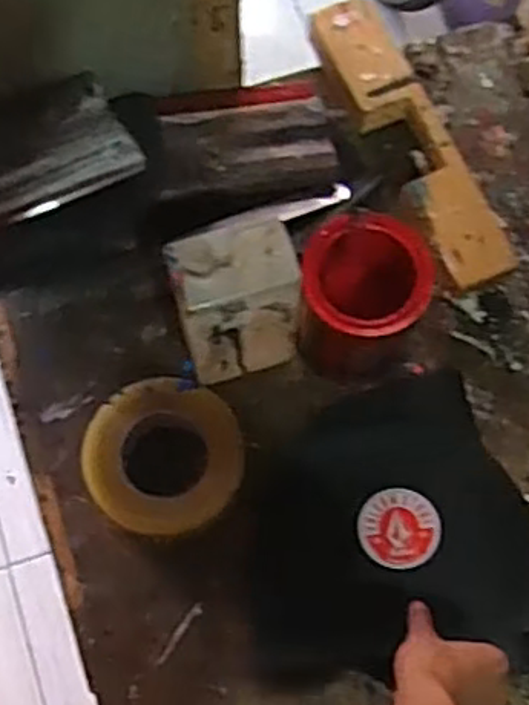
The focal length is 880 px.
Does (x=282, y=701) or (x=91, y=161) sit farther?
(x=91, y=161)

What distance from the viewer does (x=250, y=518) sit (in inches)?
31.94

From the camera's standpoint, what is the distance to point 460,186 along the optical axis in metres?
0.878

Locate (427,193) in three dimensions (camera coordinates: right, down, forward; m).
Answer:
(0.160, -0.155, 0.878)

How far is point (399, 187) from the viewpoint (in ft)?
2.930

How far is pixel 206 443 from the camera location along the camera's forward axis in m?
0.790

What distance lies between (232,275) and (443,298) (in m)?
0.297

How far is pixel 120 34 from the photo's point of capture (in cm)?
84.5

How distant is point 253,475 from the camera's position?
0.825 metres

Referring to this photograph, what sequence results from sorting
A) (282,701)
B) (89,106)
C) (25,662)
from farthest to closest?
(25,662) → (89,106) → (282,701)

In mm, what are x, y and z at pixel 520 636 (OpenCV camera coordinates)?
(235, 260, 782)

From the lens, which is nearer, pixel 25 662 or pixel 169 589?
pixel 169 589

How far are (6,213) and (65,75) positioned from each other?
141 mm

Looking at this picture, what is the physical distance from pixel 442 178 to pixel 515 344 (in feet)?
0.591

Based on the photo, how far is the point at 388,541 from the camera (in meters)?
0.801

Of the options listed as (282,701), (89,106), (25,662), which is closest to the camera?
(282,701)

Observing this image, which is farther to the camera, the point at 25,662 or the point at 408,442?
the point at 25,662

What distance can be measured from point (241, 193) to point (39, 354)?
0.839 ft

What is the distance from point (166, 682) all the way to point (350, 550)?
205 mm

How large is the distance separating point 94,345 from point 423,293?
0.332 meters

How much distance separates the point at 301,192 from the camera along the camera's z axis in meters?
0.916

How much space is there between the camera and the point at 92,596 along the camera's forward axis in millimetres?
789

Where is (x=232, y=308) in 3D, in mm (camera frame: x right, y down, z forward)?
(-25, -33, 687)
